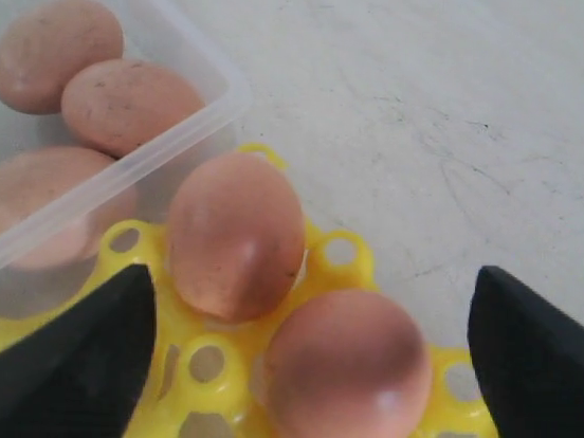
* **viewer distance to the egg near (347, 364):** 121 mm
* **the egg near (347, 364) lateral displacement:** right: 7 mm
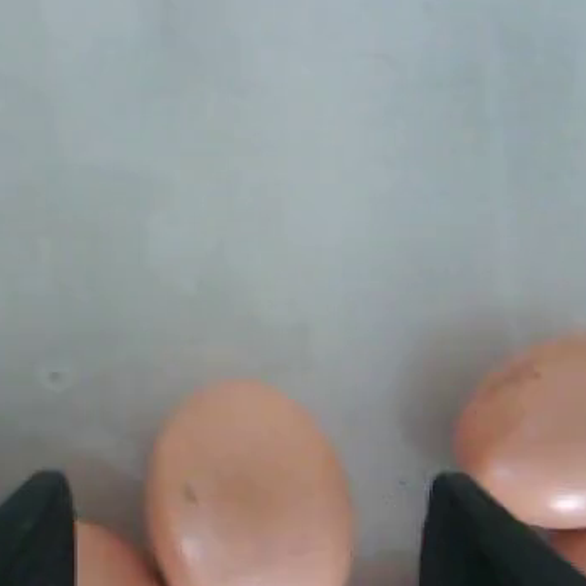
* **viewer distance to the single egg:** 161 mm
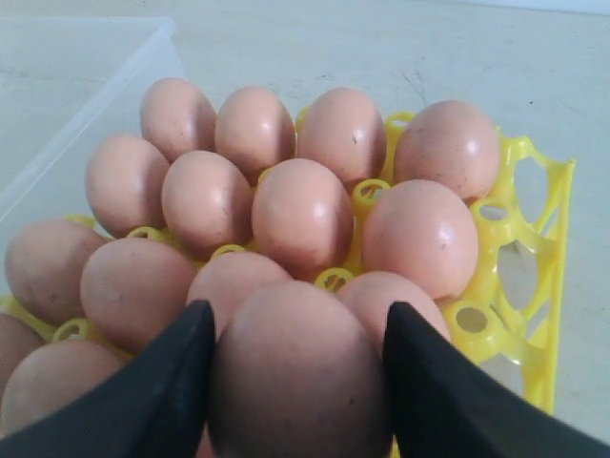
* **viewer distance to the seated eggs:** 171 mm
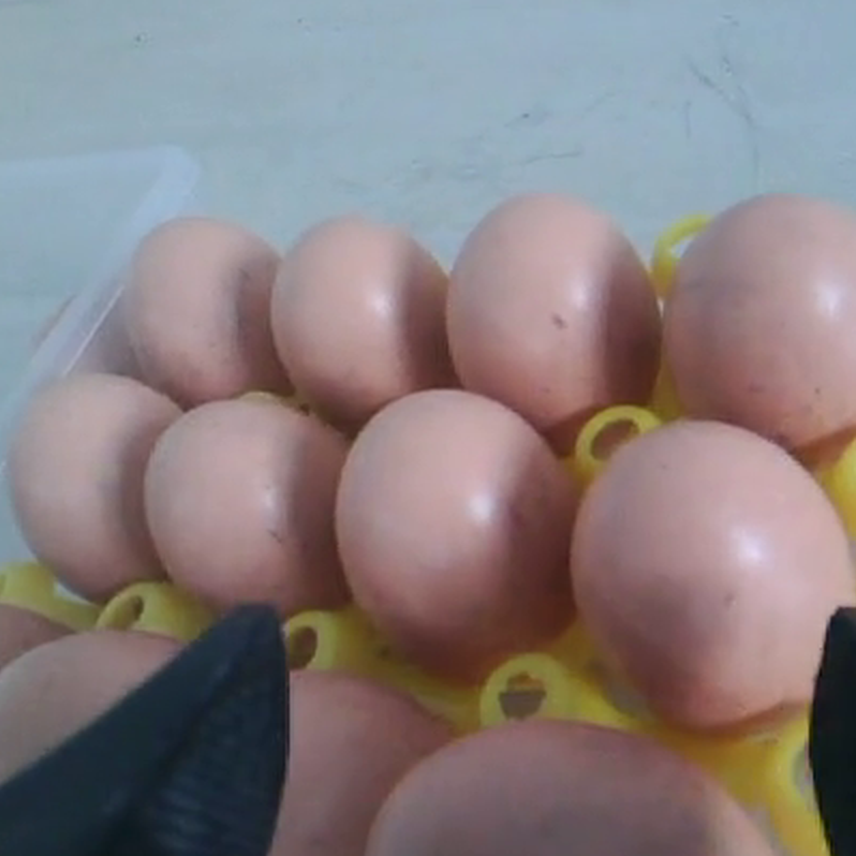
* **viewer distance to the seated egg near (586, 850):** 124 mm
